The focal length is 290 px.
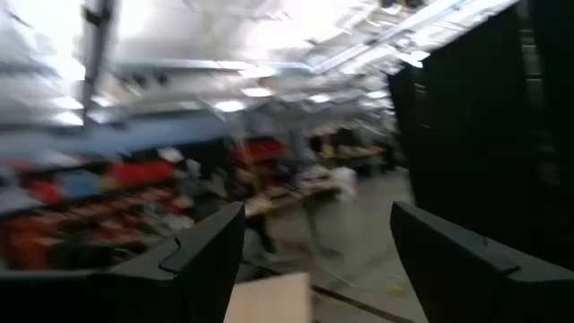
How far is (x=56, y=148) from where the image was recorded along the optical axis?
11.035 ft

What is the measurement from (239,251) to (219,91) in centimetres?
401.0

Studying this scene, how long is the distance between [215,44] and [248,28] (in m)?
0.424

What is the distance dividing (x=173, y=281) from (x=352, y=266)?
2839 millimetres

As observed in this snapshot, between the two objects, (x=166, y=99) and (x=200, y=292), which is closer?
(x=200, y=292)

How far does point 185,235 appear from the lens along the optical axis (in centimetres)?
7.6

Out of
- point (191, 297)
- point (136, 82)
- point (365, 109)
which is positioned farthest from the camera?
point (365, 109)

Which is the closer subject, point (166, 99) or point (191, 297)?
point (191, 297)

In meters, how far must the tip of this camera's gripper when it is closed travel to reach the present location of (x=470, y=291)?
0.054

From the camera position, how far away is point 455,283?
7.2 cm

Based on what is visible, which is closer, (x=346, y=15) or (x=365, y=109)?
(x=346, y=15)

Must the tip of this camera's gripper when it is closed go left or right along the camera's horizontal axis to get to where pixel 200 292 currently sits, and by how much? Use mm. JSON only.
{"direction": "left", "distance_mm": 32}

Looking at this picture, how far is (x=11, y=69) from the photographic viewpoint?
2.697 meters

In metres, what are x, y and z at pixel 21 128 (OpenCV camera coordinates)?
(-3.017, -0.387, 3.257)

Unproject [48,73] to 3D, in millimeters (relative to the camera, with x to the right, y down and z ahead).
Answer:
(-2368, -886, 2842)

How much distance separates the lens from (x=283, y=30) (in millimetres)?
3238

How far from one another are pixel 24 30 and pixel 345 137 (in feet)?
12.674

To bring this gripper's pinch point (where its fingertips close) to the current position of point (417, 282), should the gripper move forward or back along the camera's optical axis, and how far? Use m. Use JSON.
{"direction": "back", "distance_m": 0.020}

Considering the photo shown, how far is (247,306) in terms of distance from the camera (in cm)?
48.6

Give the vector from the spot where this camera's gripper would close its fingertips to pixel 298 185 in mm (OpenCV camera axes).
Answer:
(91, 227, 3111)

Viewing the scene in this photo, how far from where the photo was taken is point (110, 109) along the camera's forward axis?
3.423 metres

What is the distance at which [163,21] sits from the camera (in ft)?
8.893

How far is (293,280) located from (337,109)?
4335 mm

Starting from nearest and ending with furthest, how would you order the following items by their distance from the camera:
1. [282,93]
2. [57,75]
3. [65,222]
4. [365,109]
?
1. [65,222]
2. [57,75]
3. [282,93]
4. [365,109]

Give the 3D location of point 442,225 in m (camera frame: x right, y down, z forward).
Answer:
(0.044, 0.018, 0.083)

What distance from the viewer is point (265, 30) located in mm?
3188

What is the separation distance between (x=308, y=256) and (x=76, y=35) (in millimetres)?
2988
